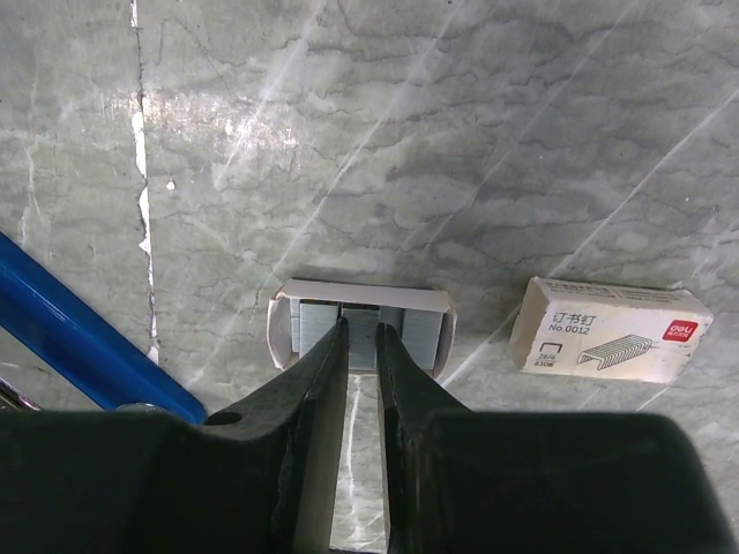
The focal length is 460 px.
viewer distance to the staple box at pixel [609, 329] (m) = 0.142
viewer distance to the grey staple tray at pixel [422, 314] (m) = 0.145
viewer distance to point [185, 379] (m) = 0.179
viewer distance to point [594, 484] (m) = 0.031
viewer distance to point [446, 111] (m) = 0.124
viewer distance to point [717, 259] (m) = 0.147
